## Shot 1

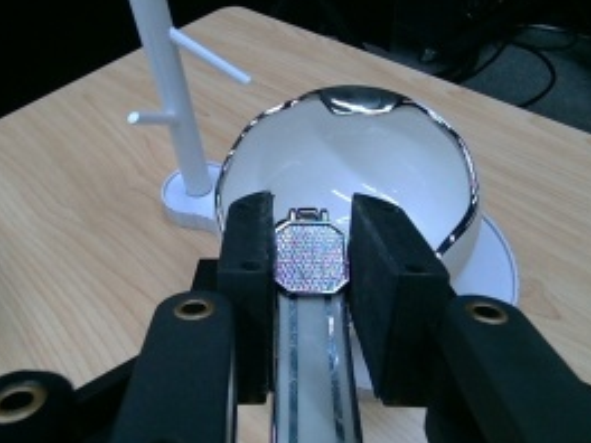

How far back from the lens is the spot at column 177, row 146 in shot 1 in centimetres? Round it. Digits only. 33
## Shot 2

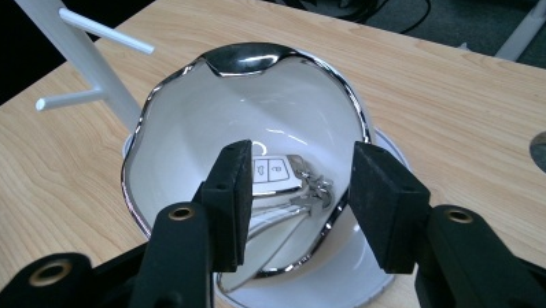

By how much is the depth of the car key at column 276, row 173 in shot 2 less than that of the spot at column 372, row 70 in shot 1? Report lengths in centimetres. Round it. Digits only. 29
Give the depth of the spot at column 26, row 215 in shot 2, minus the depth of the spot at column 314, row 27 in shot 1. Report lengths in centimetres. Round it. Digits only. -123
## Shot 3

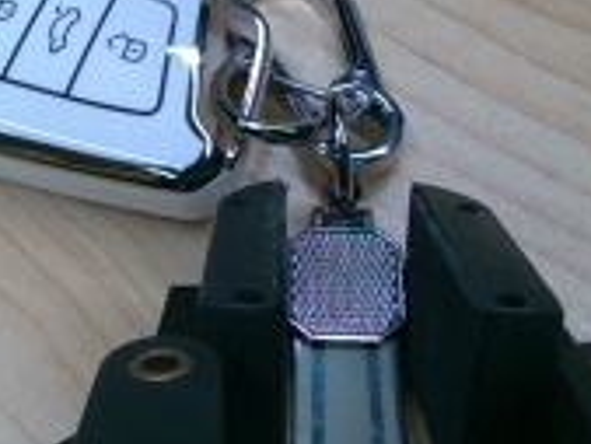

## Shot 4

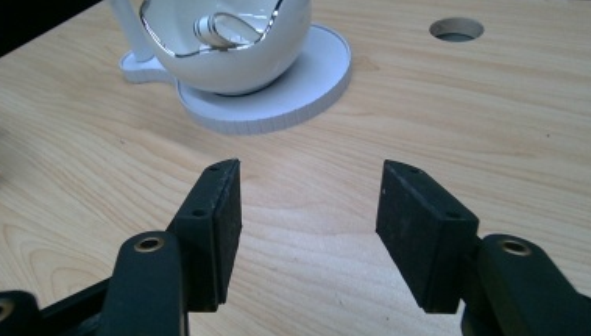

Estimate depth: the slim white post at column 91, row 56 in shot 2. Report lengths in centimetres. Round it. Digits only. 20
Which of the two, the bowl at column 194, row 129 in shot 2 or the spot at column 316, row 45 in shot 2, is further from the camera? spot at column 316, row 45 in shot 2
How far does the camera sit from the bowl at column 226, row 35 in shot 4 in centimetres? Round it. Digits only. 23
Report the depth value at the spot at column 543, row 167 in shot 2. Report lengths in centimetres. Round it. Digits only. 21
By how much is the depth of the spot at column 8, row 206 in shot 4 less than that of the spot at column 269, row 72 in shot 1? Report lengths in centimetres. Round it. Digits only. 23
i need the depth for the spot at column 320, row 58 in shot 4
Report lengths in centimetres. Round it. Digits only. 32
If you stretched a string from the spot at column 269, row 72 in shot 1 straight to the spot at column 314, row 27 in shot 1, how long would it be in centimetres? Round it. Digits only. 111
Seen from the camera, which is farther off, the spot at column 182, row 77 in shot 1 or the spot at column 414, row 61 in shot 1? spot at column 414, row 61 in shot 1
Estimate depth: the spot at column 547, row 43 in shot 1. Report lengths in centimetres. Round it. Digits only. 170
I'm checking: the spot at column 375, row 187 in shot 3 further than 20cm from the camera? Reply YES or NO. NO
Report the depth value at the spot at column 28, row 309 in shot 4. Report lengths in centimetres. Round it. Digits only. 5
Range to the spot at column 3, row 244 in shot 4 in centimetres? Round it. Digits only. 24
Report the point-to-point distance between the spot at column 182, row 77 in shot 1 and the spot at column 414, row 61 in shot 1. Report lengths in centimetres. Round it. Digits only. 150
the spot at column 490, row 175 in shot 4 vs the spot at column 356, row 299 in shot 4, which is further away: spot at column 490, row 175 in shot 4
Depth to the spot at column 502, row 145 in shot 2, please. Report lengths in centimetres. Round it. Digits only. 22
